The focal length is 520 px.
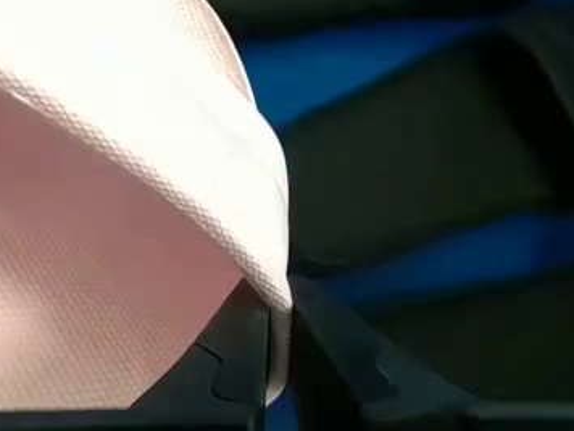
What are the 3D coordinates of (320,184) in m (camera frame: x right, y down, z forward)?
(0.013, -0.013, 0.226)

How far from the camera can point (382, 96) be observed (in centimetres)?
24.1

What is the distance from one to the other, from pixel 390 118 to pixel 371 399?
7.62 inches

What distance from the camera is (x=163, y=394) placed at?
0.196 feet

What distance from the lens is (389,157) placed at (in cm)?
23.7

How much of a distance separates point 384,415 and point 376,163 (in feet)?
0.609

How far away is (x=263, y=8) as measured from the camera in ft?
0.769

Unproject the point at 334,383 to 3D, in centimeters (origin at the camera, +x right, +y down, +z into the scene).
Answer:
(0.6, 2.1, 6.8)

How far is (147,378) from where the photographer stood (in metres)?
0.134

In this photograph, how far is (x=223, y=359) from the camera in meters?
0.069

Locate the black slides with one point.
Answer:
(479, 129)

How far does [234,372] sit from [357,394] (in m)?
0.015

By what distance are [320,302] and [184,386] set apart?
0.037 metres

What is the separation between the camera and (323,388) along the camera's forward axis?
2.87 inches

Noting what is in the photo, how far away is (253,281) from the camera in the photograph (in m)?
0.096
